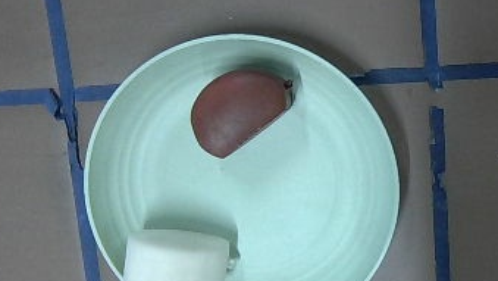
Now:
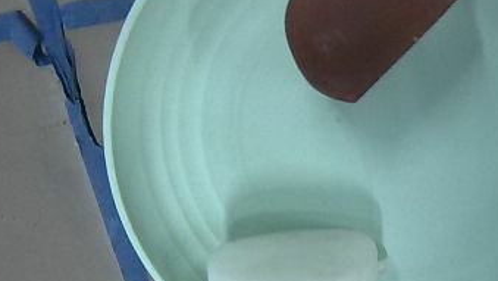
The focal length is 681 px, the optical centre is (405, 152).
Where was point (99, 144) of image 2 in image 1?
[82, 168]
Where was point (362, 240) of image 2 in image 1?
[221, 240]
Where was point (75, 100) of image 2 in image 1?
[73, 141]
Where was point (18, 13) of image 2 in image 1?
[51, 90]
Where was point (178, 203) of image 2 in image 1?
[122, 207]
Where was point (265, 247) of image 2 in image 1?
[165, 235]
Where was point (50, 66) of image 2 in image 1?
[63, 121]
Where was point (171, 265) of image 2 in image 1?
[111, 241]
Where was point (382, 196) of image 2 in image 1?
[244, 218]
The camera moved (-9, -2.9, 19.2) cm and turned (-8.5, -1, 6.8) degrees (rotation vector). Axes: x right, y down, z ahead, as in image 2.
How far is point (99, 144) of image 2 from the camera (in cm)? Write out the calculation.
Same point in image 1: (82, 168)
Lens distortion: small
With the camera's turn undone = (82, 168) rotated by (8.5, 1, -6.8) degrees = (94, 105)
Parallax in y = 105 - 144 = -39 px
Pixels from centre = 105 - 152 = -47 px
Depth = (focal length * move down - pixels from centre * move ahead) / parallax = (681 * (-2.9) - (-47) * 19.2) / (-39) = (-1974.9 - (-902.4)) / (-39) = -1072.5 / (-39) = 27.5 cm
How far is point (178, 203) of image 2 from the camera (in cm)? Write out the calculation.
Same point in image 1: (122, 207)
Lens distortion: small
With the camera's turn undone = (122, 207) rotated by (8.5, 1, -6.8) degrees = (139, 138)
Parallax in y = 138 - 203 = -65 px
Pixels from centre = 138 - 152 = -14 px
Depth = (focal length * move down - pixels from centre * move ahead) / parallax = (681 * (-2.9) - (-14) * 19.2) / (-65) = (-1974.9 - (-268.8)) / (-65) = -1706.1 / (-65) = 26.2 cm
